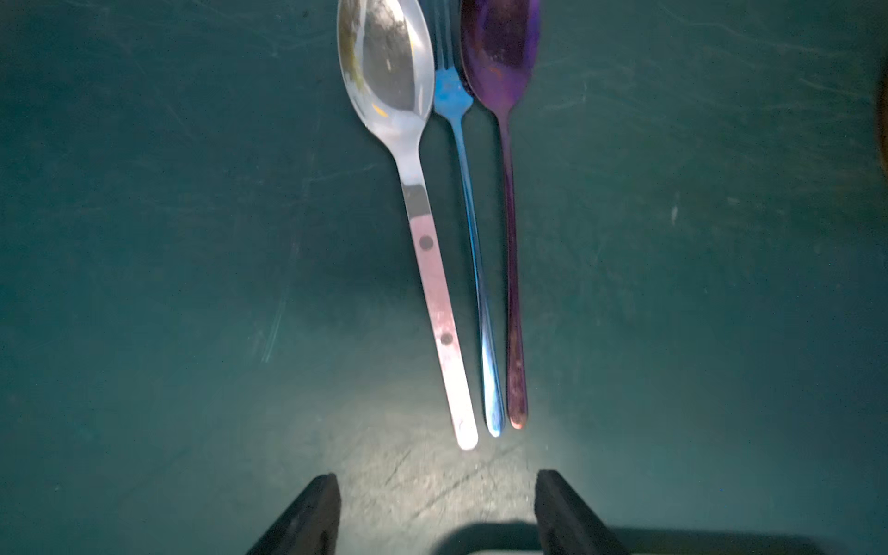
How much further along its pointing direction must the tool tip go to reach the level of the blue fork at <451, 97>? A rough figure will do.
about 12 centimeters
How far must the jaws travel forward to reach the level of the purple spoon at <501, 24>? A rough figure will do.
about 13 centimeters
From the wrist camera view, is the purple spoon at <501, 24> on the gripper's left side?
no
Is moving up or moving down in the wrist cam view what aims the gripper at the blue fork at <451, 97>?
up
vertical offset of the purple spoon at <501, 24> from the tool axis in the gripper's frame? A rough figure will do.
up 13 centimeters
